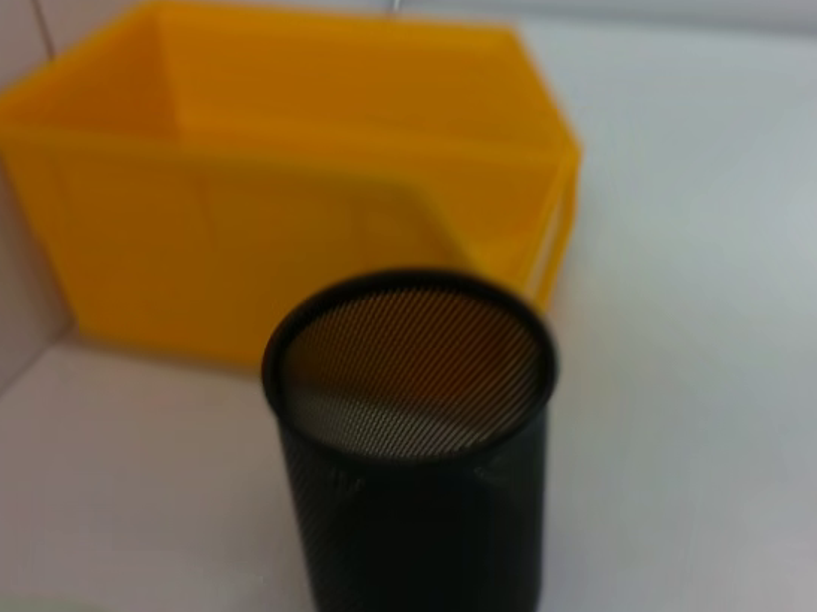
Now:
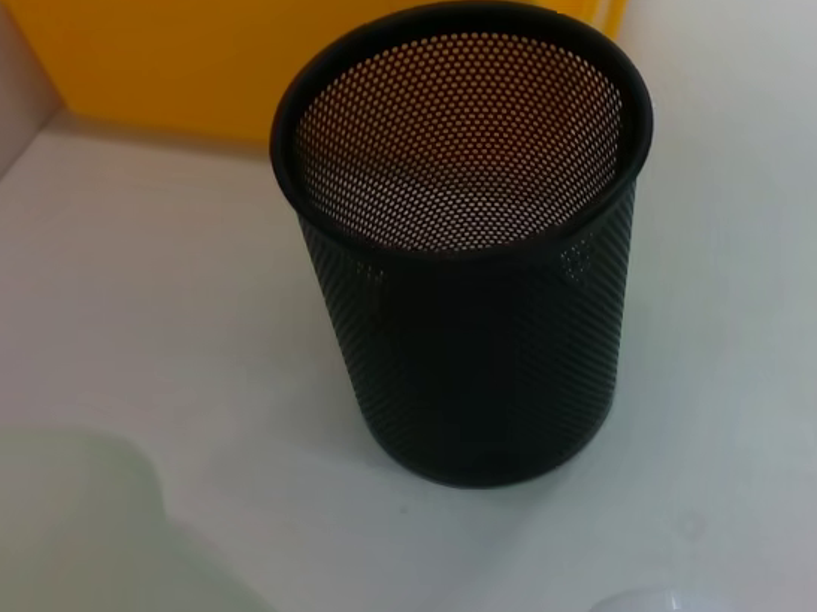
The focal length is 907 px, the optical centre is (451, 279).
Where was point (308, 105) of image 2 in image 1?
[295, 337]
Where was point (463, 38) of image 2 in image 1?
[419, 294]
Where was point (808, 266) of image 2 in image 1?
[705, 495]
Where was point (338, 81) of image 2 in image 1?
[322, 320]
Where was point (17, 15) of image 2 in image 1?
[54, 251]
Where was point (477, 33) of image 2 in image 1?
[430, 292]
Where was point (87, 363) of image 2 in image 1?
[73, 552]
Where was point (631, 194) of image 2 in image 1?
[544, 420]
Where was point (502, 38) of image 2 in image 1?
[449, 296]
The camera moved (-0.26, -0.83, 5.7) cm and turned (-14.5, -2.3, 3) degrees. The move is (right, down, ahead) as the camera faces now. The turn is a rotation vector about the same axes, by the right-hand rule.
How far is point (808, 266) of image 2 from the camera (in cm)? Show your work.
Same point in image 1: (705, 495)
Lens distortion: small
Corrected for the turn = (705, 495) rotated by (14.5, 2.3, -3) degrees = (743, 249)
Shift in x = 743 - 808 = -65 px
Pixels from centre = 743 - 451 = 292 px
Depth = (focal length * move right - pixels from centre * move ahead) / shift = (907 * (-0.26) - 292 * 5.7) / (-65) = (-235.82 - 1664.4) / (-65) = -1900.22 / (-65) = 29.2 cm
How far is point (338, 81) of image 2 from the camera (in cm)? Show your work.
Same point in image 1: (322, 320)
Lens distortion: small
Corrected for the turn = (322, 320) rotated by (14.5, 2.3, -3) degrees = (353, 94)
Shift in x = 353 - 338 = 15 px
Pixels from centre = 353 - 451 = -98 px
Depth = (focal length * move right - pixels from centre * move ahead) / shift = (907 * (-0.26) - (-98) * 5.7) / 15 = (-235.82 - (-558.6)) / 15 = 322.78 / 15 = 21.5 cm
